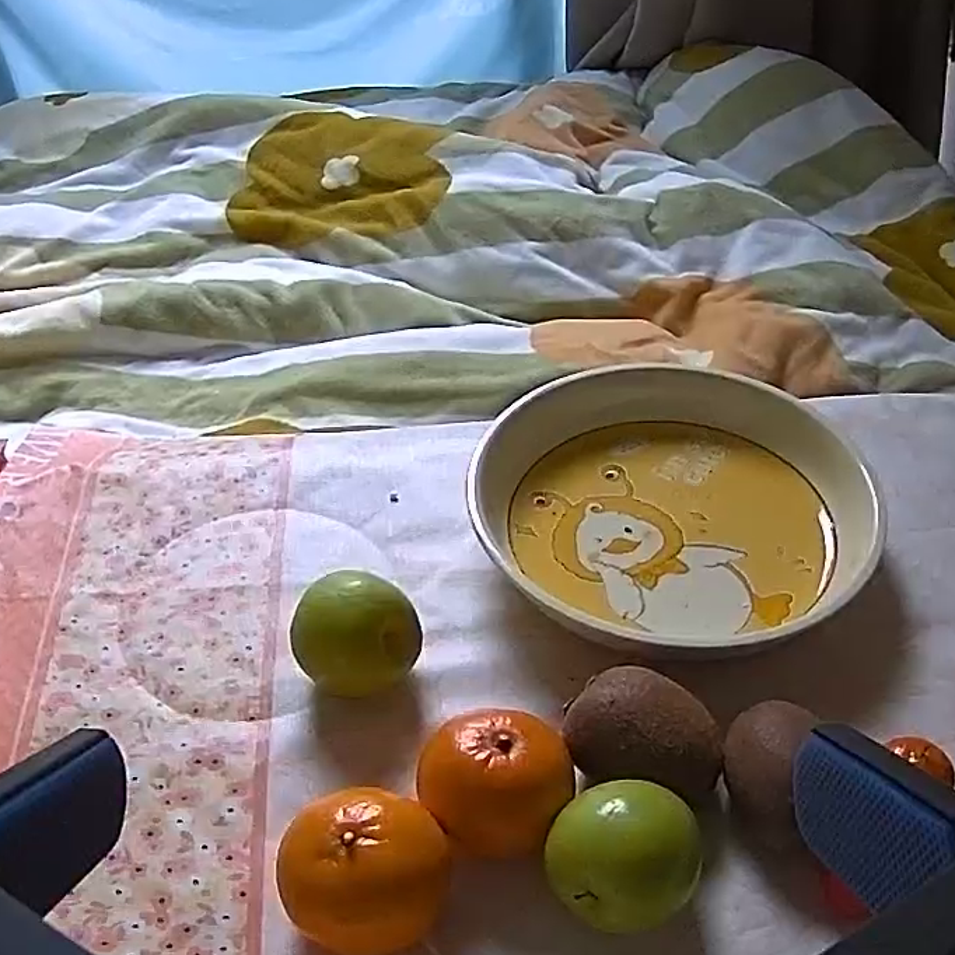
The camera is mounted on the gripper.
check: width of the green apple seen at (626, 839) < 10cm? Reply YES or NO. YES.
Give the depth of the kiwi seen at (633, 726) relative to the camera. 38.6cm.
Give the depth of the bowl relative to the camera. 55.4cm.
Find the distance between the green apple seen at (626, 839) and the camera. 34.1cm.
